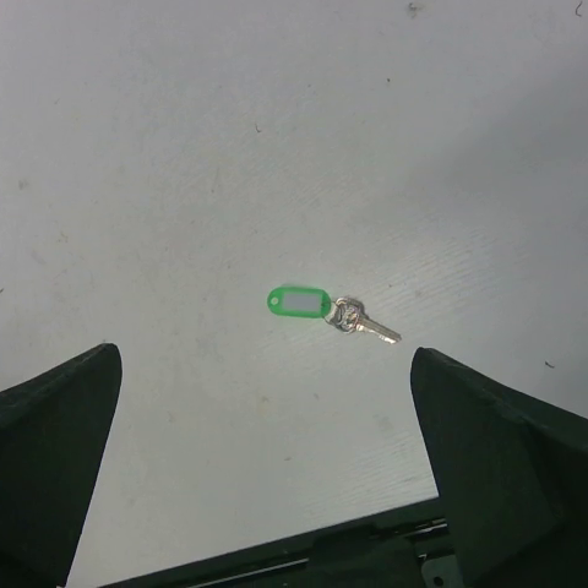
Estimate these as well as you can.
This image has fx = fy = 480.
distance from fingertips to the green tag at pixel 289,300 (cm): 22.9
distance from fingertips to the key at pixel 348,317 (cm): 21.5
